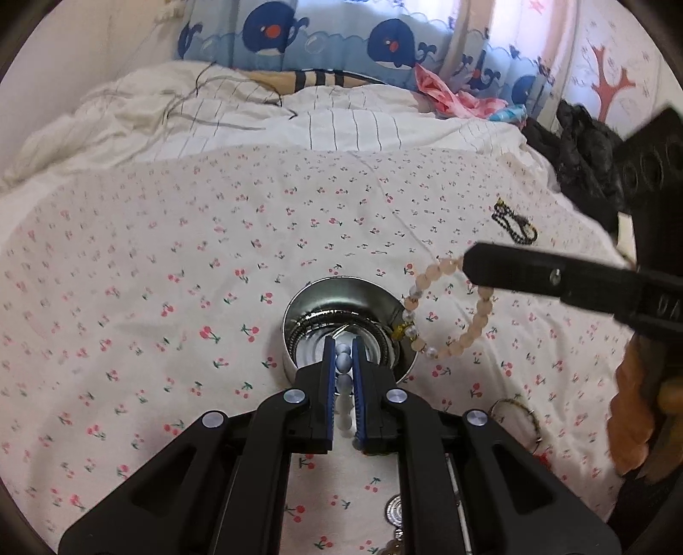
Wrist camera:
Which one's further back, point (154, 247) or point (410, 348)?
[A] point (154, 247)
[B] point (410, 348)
A
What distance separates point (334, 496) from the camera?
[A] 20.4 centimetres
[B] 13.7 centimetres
B
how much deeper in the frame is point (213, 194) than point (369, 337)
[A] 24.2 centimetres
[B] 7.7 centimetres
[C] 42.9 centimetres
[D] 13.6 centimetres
D
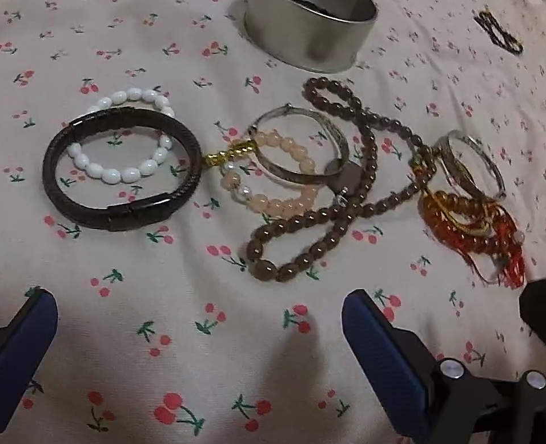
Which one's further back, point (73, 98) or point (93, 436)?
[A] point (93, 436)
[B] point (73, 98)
B
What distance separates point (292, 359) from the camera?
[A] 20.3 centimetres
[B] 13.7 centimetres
B
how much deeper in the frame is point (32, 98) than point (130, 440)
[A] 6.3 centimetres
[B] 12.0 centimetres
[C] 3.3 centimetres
A
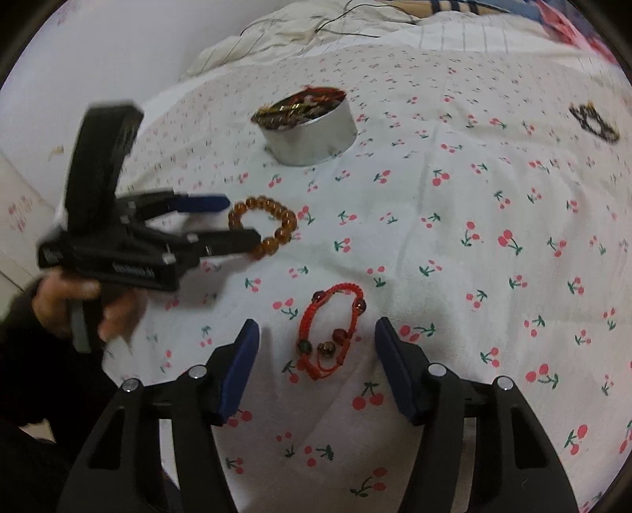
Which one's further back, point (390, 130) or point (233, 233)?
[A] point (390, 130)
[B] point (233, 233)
A
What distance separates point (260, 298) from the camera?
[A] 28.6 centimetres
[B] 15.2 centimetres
B
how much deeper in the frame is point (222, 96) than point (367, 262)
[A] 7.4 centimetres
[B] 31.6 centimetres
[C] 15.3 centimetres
B
